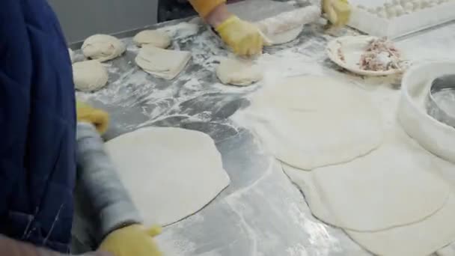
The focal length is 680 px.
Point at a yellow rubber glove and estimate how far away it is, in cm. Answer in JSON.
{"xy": [241, 36], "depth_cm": 197.2}
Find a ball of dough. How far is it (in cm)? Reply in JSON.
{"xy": [238, 72], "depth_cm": 189.8}
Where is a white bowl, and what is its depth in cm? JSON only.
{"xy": [353, 55], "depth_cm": 205.0}
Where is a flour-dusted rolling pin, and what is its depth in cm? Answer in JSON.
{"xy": [289, 20], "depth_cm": 207.3}
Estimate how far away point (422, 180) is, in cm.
156.7
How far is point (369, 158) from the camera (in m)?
1.630
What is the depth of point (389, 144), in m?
1.671
